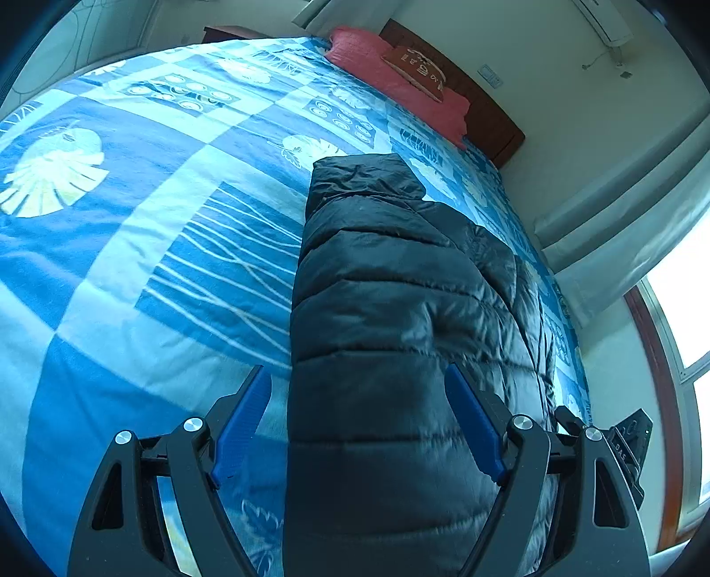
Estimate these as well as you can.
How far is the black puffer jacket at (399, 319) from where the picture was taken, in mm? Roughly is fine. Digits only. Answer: 138
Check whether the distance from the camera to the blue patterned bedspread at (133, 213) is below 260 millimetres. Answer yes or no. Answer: Yes
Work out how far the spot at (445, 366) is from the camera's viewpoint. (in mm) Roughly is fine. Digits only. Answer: 129
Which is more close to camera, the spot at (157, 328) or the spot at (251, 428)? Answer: spot at (251, 428)
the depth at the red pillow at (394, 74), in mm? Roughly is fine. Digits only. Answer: 933
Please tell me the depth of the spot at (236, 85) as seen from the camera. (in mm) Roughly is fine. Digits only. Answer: 330
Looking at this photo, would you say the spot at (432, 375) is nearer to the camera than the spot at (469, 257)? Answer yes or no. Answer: Yes
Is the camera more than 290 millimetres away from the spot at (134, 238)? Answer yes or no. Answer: No
